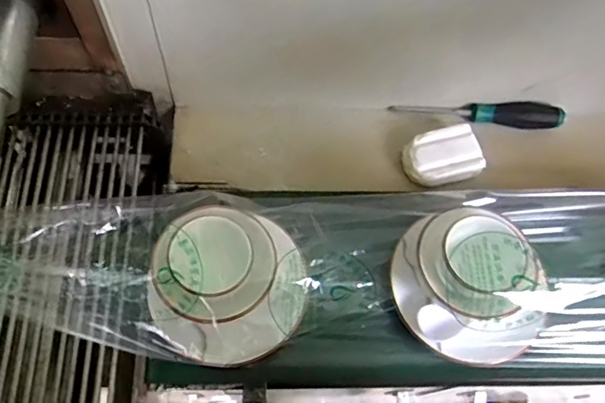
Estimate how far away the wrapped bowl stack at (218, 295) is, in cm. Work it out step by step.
Edge pixels: (221, 204), (221, 368)
True size across the line of sight ≈ 15.5 cm
Apparent size = 368 - 204 = 164 px
Focal length ≈ 480 px
Depth = focal length × true size / apparent size = 480 × 15.5 / 164 = 45.4 cm
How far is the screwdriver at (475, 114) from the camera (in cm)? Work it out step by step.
Edge pixels: (389, 111), (564, 111)
True size across the line of sight ≈ 21.9 cm
Apparent size = 564 - 389 = 175 px
Depth = focal length × true size / apparent size = 480 × 21.9 / 175 = 60.1 cm
